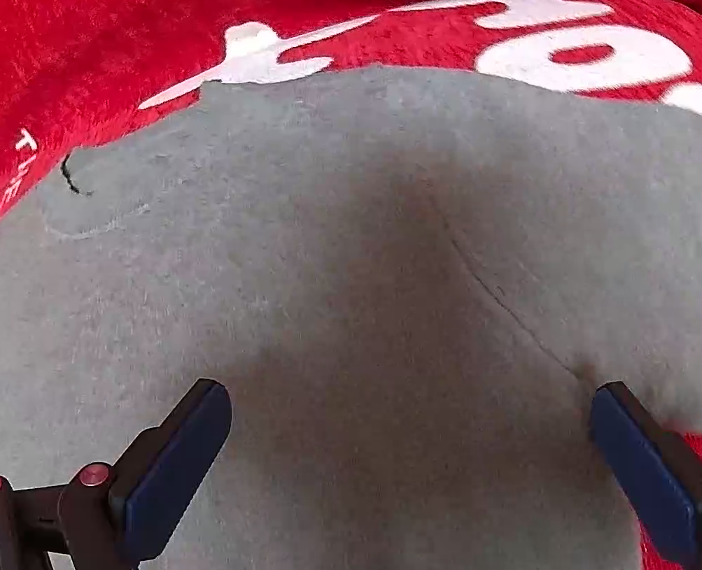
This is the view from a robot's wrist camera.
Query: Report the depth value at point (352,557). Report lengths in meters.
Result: Approximately 0.113 meters
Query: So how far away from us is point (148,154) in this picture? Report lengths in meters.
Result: Approximately 0.225 meters
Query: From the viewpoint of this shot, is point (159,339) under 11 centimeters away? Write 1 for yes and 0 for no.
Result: 0
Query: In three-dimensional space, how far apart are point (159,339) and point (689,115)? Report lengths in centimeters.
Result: Approximately 24.9 centimeters
